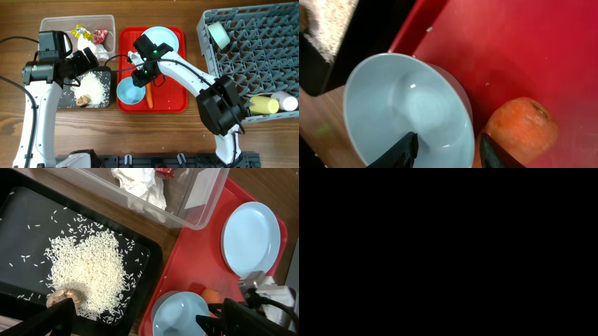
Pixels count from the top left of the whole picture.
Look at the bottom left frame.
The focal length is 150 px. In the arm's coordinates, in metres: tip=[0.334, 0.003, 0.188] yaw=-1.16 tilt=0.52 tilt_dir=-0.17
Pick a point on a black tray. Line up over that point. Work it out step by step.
Black tray: at (19, 219)
Spot straight below the gripper: (117, 267)
Error right in the picture ≈ -0.152 m
Error up in the picture ≈ 0.078 m
Picture right, in the arm's axes = (cos(yaw), sin(yaw)) = (cos(-1.16), sin(-1.16)) = (0.399, -0.917)
Picture up, in the arm's axes = (-sin(yaw), cos(yaw)) = (0.917, 0.399)
Move = error right × picture right + error up × picture up = -0.152 × (0.399, -0.917) + 0.078 × (0.917, 0.399) = (0.011, 0.171) m
Goal = tip + move = (0.334, 0.003) + (0.011, 0.171) = (0.345, 0.174) m
Distance to move = √(0.011² + 0.171²) = 0.171 m
Lined up before the move (within 0.02 m)? 0.171 ≥ 0.02, so no
